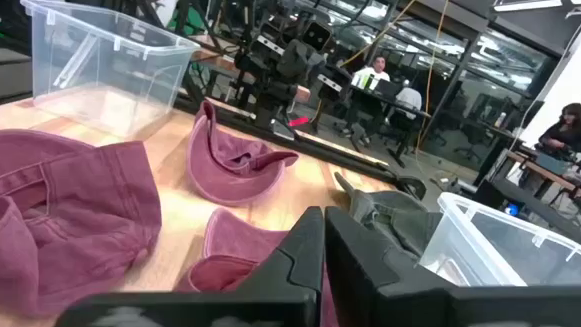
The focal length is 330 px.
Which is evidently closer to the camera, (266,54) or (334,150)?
(266,54)

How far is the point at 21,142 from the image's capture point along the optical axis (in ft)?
1.093

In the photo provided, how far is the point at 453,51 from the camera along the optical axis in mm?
4499

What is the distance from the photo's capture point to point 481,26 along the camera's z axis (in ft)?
14.176

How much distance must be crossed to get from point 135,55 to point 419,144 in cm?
499.4

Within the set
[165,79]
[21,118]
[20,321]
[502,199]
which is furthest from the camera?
[502,199]

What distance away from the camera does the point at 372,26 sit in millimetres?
4691

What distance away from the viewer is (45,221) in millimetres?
289

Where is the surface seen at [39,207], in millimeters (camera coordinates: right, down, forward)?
(-238, 42, 308)

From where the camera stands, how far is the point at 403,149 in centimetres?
504.7

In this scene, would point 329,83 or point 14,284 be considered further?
point 329,83

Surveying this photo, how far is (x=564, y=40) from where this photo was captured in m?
3.996

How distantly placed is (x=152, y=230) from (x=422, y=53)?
5.012 meters

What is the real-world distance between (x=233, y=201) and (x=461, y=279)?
0.289 meters

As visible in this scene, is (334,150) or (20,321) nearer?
(20,321)

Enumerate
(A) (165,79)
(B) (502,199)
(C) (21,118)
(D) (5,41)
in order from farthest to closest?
(B) (502,199)
(D) (5,41)
(A) (165,79)
(C) (21,118)

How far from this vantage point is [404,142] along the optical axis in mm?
5007

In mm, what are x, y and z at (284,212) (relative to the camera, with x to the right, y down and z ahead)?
(-9, 74, 489)

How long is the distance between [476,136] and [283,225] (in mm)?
5028

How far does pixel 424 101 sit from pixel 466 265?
4966 mm

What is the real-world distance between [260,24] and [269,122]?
227mm

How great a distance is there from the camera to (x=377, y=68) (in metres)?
4.699

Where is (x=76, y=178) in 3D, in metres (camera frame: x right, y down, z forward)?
(-0.209, 0.015, 0.319)
